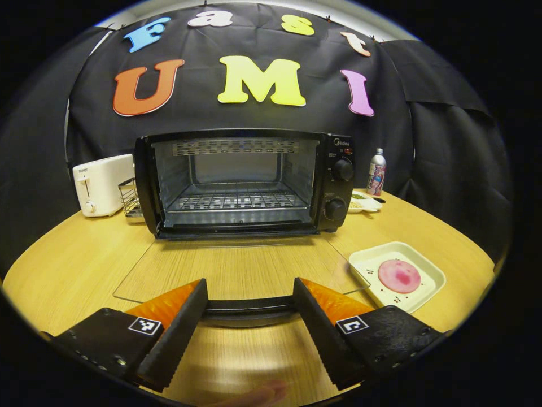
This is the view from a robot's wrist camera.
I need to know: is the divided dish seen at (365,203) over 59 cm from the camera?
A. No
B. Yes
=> A.
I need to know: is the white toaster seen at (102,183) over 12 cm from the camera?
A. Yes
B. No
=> A.
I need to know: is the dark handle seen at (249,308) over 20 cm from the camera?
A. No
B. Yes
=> A.
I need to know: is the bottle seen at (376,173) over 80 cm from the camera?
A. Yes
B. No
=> B.
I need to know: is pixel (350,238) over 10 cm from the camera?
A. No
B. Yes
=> B.
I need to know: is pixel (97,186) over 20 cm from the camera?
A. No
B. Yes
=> B.
